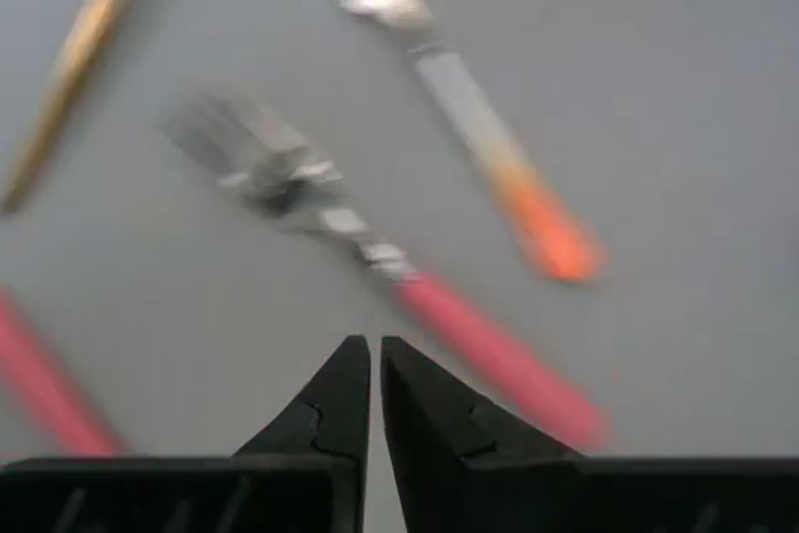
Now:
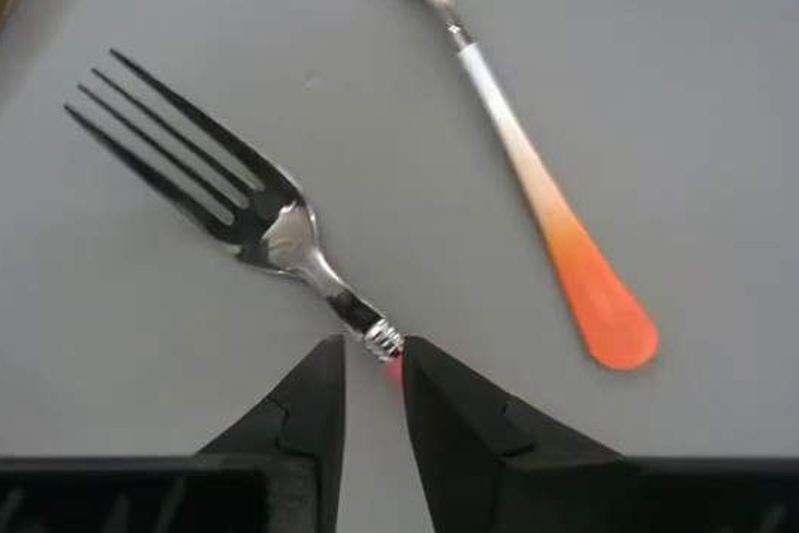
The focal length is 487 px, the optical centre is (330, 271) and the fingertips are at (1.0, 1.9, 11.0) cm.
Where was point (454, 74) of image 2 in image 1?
[417, 83]
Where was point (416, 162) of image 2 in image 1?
[401, 143]
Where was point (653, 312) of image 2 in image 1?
[591, 237]
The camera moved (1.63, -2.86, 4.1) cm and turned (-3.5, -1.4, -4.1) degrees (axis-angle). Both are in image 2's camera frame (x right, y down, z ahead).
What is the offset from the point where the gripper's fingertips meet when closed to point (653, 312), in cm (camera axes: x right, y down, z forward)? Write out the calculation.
Match in image 1: (591, 237)
Lens distortion: small
With the camera's turn undone = (591, 237) rotated by (3.5, 1.4, 4.1) degrees = (611, 226)
Shift in y = 226 − 312 = -86 px
Pixels from centre = 226 − 271 = -45 px
Depth = (focal length × move down − pixels from centre × move ahead) / shift = (487 × (-2.86) − (-45) × 4.1) / (-86) = (-1392.82 − (-184.5)) / (-86) = -1208.32 / (-86) = 14.1 cm
Right of the camera = (x − centre x) × depth / focal length = (653 − 330) × 14.1 / 487 = 9.4 cm
Down from the camera = (y − centre y) × depth / focal length = (312 − 271) × 14.1 / 487 = 1.2 cm
Offset = (right, down, depth) − fingertips = (9.4, 1.2, 14.1) − (1.0, 1.9, 11.0) = (8.4, -0.7, 3.1) cm
If I closed now, would that point be between the fingertips? no
